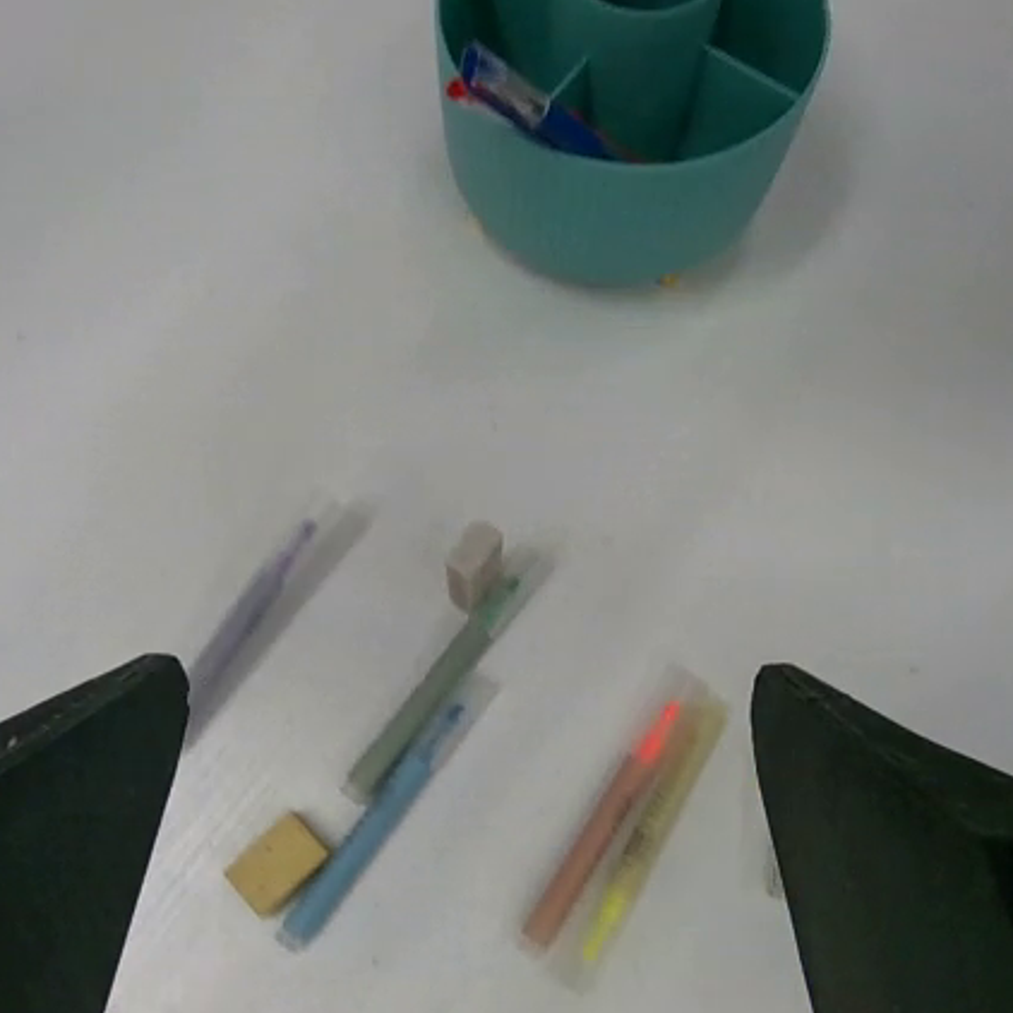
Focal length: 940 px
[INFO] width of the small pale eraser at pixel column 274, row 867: 23 mm
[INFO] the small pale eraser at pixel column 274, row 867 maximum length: 33 mm
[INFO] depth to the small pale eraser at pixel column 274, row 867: 334 mm
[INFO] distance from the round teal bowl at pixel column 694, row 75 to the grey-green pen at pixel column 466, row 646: 232 mm
